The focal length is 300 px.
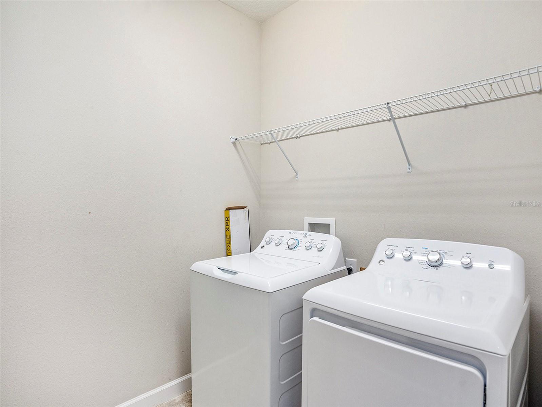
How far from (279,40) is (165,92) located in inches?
39.1

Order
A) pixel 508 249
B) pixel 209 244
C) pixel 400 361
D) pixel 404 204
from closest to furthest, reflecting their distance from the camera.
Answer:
pixel 400 361
pixel 508 249
pixel 404 204
pixel 209 244

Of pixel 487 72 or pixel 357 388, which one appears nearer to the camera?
pixel 357 388

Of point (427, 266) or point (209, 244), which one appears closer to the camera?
point (427, 266)

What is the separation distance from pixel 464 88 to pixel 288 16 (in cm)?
152

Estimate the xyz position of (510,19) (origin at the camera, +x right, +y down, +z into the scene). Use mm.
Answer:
(1025, -787, 1289)

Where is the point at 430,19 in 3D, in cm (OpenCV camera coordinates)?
(80, -92, 151)

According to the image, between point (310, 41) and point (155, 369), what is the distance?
2.29 metres

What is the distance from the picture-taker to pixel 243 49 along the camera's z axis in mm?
2246

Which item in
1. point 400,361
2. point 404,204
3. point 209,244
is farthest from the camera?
point 209,244

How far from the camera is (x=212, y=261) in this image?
1.61 m

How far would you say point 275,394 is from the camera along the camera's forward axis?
1.21 meters

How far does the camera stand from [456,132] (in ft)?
4.69

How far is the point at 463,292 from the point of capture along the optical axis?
3.38ft

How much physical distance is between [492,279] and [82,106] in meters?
1.95

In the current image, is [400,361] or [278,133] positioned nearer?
[400,361]

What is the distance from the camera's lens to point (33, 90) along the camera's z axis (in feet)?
4.44

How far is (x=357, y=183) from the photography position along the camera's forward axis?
5.83 feet

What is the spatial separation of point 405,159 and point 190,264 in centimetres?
140

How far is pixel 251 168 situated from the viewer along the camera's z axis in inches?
90.5

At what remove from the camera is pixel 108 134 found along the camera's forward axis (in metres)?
1.57

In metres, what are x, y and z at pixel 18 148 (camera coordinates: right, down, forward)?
(-1.10, -0.24, 1.32)

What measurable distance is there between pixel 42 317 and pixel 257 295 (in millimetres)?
1010
